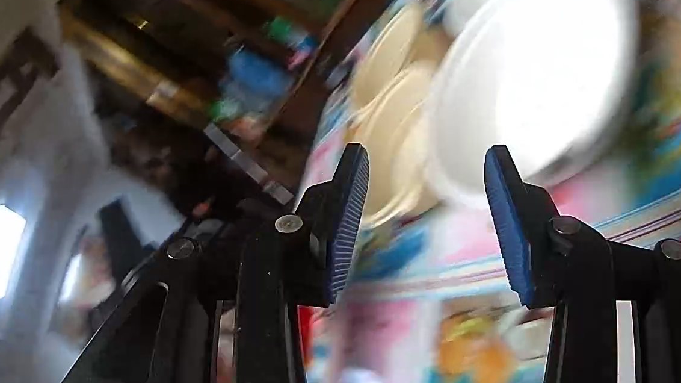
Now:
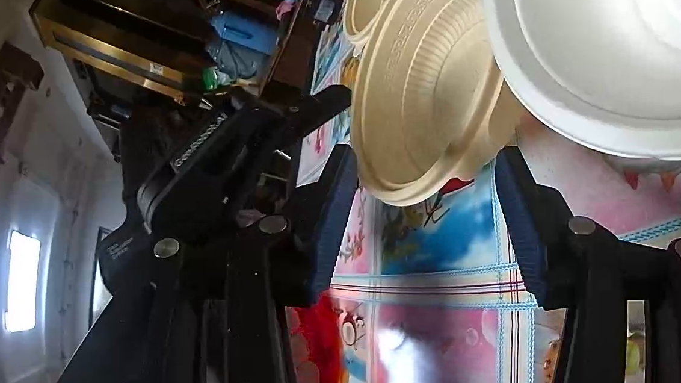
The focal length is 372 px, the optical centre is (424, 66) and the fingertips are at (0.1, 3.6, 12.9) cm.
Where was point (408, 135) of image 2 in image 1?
[383, 185]
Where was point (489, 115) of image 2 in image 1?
[425, 179]
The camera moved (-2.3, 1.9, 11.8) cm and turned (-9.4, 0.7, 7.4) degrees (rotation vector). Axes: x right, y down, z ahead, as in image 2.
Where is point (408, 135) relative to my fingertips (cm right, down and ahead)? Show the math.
Same point in image 1: (383, 185)
Lens distortion: too large to triangulate
Depth by eye: about 23.5 cm
Right of the camera = (x - centre x) * depth / focal length = (408 - 424) * 23.5 / 372 = -1.0 cm
Down from the camera = (y - centre y) * depth / focal length = (135 - 66) * 23.5 / 372 = 4.4 cm
Offset = (right, down, depth) - fingertips = (-1.0, 4.4, 23.5) - (0.1, 3.6, 12.9) = (-1.1, 0.8, 10.6) cm
Would the fingertips close on that exact spot? no
